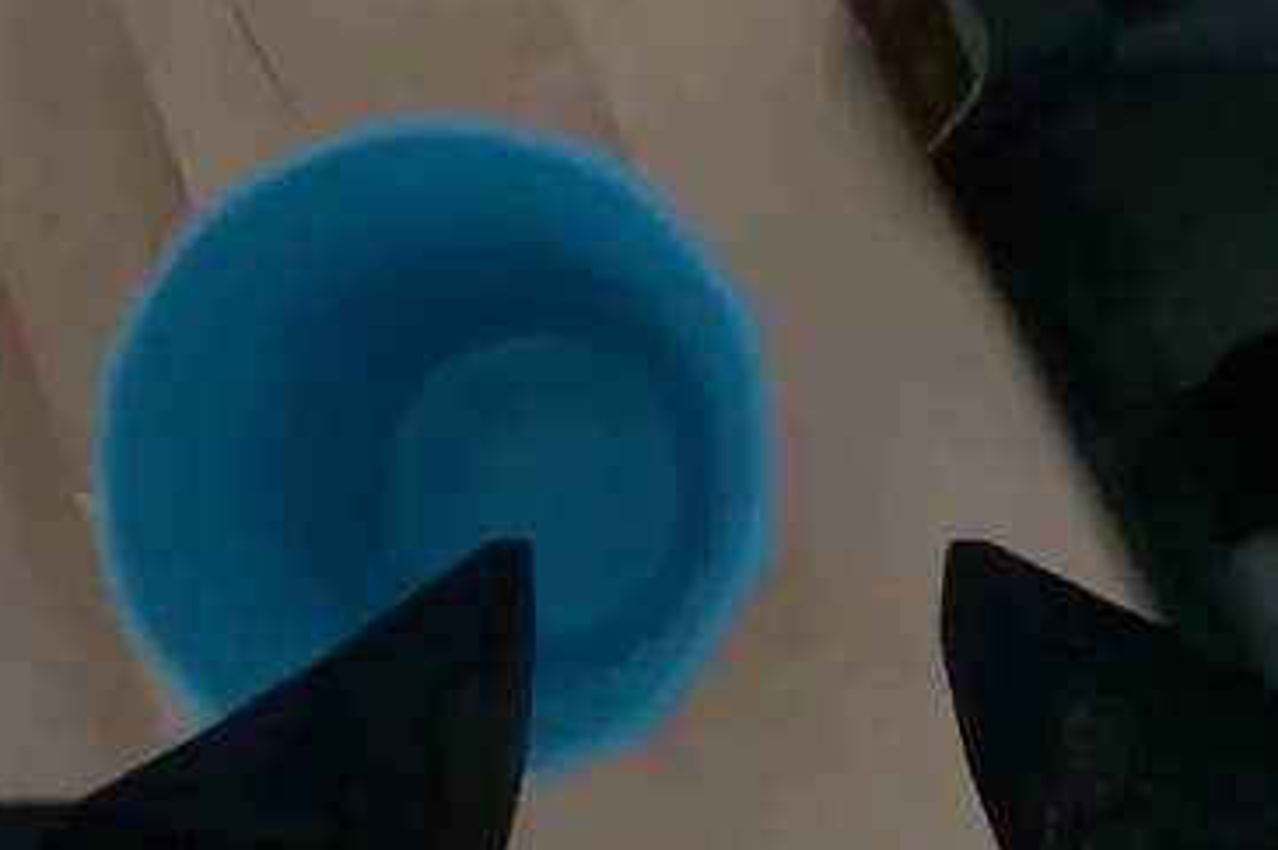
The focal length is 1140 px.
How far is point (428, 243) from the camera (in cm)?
19.1
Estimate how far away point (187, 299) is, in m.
0.158
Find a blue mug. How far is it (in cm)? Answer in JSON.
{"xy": [432, 362], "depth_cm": 23.9}
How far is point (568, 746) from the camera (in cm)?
15.0
